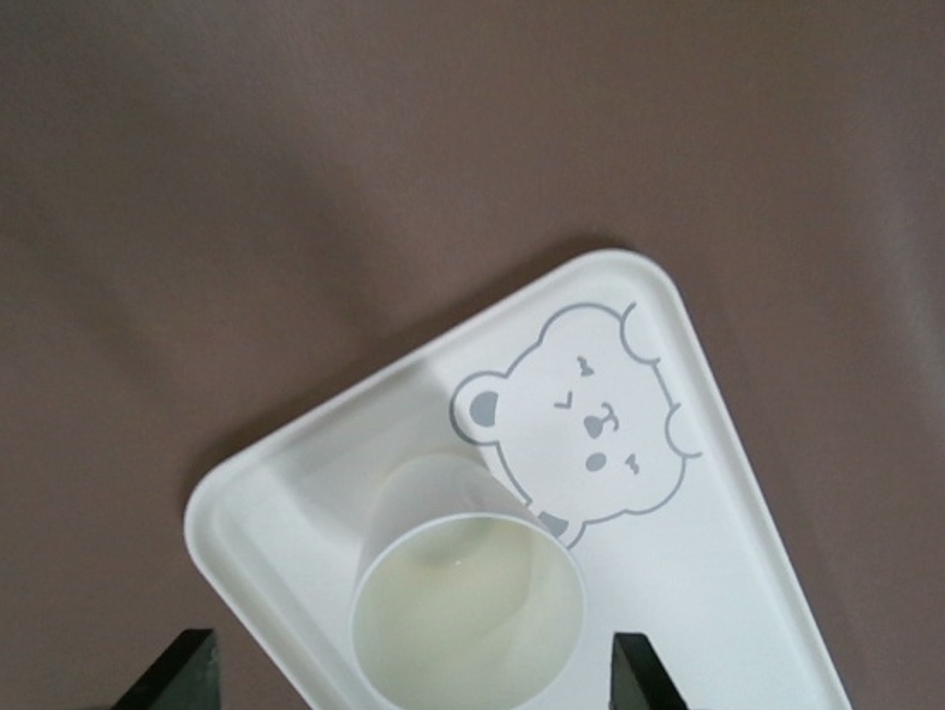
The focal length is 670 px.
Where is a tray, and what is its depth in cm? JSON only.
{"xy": [576, 387], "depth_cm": 27.8}
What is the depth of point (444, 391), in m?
0.269
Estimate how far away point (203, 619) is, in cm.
28.4
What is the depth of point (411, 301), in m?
0.262
